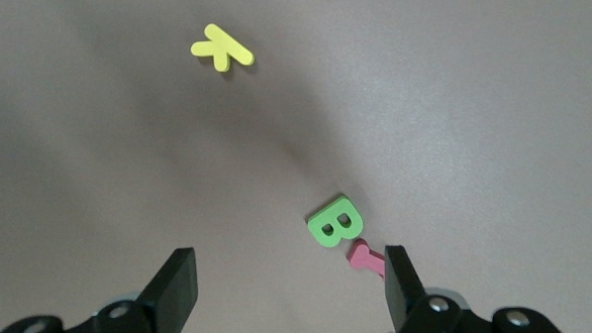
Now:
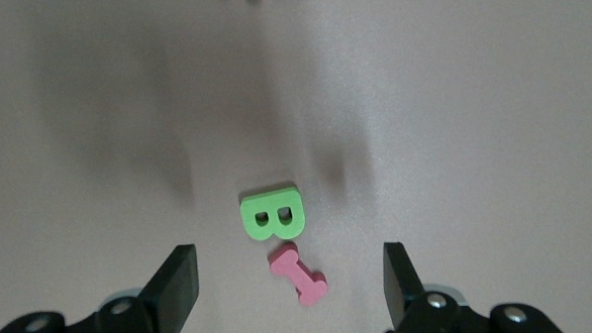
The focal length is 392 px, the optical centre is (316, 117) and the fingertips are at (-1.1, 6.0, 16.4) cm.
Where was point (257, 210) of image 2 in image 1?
[321, 224]
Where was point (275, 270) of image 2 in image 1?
[355, 265]
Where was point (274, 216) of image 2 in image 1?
[336, 224]
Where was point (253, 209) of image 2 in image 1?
[318, 224]
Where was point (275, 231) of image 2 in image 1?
[342, 235]
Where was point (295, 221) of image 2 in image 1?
[354, 222]
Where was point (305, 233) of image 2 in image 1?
[366, 228]
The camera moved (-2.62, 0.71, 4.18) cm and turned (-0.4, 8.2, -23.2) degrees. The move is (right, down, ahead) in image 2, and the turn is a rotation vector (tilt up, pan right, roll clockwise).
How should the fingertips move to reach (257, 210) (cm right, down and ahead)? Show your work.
Same point in image 1: (321, 224)
Lens distortion: small
With the camera's turn undone = (321, 224) rotated by (0.4, -8.2, 23.2) degrees = (223, 205)
Shift in x = 223 − 257 = -34 px
Pixels from centre = 223 − 316 = -93 px
Depth = (focal length × move right − pixels from centre × move ahead) / shift = (392 × (-2.62) − (-93) × 4.18) / (-34) = (-1027.04 − (-388.74)) / (-34) = -638.3 / (-34) = 18.8 cm
Right of the camera = (x − centre x) × depth / focal length = (257 − 316) × 18.8 / 392 = -2.8 cm
Down from the camera = (y − centre y) × depth / focal length = (210 − 117) × 18.8 / 392 = 4.5 cm
Offset = (right, down, depth) − fingertips = (-2.8, 4.5, 18.8) − (-1.1, 6.0, 16.4) = (-1.7, -1.5, 2.4) cm
Between the fingers? no
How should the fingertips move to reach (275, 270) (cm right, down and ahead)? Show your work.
Same point in image 1: (355, 265)
Lens distortion: small
With the camera's turn undone = (355, 265) rotated by (0.4, -8.2, 23.2) degrees = (239, 255)
Shift in x = 239 − 275 = -36 px
Pixels from centre = 239 − 316 = -77 px
Depth = (focal length × move right − pixels from centre × move ahead) / shift = (392 × (-2.62) − (-77) × 4.18) / (-36) = (-1027.04 − (-321.86)) / (-36) = -705.18 / (-36) = 19.6 cm
Right of the camera = (x − centre x) × depth / focal length = (275 − 316) × 19.6 / 392 = -2.1 cm
Down from the camera = (y − centre y) × depth / focal length = (270 − 117) × 19.6 / 392 = 7.7 cm
Offset = (right, down, depth) − fingertips = (-2.1, 7.7, 19.6) − (-1.1, 6.0, 16.4) = (-1.0, 1.7, 3.2) cm
Between the fingers? no
